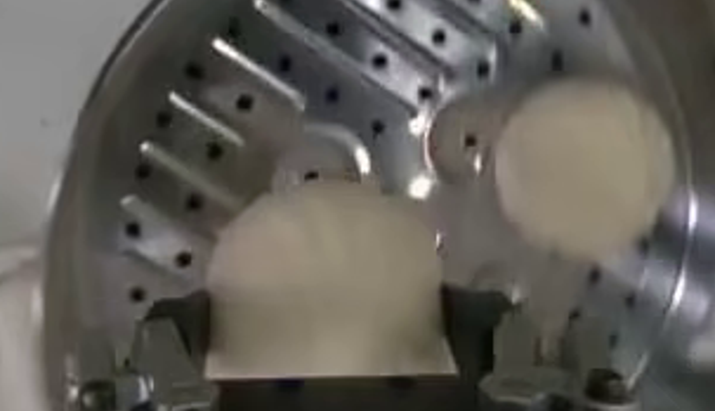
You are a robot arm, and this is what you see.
How far away does pixel column 220, row 168 sit from the point where this was shot?
=> 322 mm
Depth difference? pixel column 267, row 171 vs. pixel column 425, row 301.
=> 95 mm
Does pixel column 67, row 275 sit beyond the 400 mm mark from the camera?
=> No
